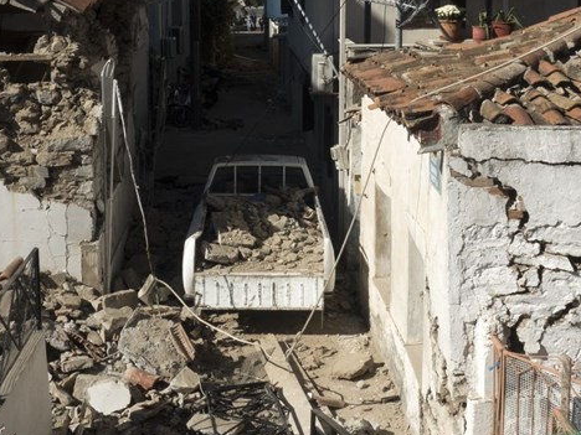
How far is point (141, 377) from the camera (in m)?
8.73
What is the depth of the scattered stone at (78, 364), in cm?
894.5
